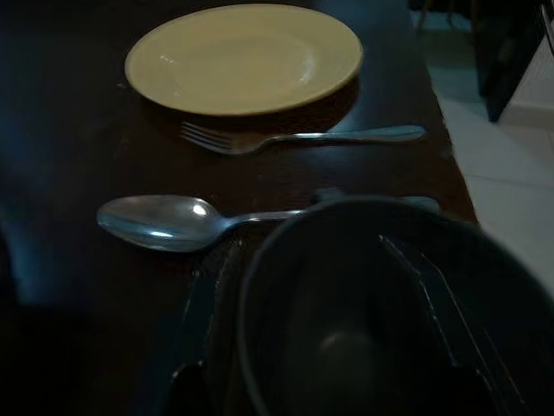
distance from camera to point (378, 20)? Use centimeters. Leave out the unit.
36.9
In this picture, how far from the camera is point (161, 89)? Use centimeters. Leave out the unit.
27.4
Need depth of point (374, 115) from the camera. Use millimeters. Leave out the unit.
272
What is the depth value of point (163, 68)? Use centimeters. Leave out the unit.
30.4
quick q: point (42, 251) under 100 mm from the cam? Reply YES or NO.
NO
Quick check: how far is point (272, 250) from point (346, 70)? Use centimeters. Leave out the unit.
20.9
